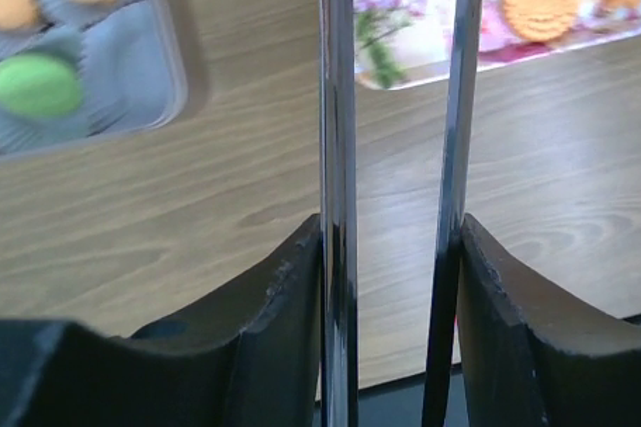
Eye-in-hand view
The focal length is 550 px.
Suppose someone nudged the green cookie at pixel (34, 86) closer to the gripper. In the camera's view, would it shift right or left?
Right.
Which way should the gripper drift, right or left, to bump into the green cookie?
Left.
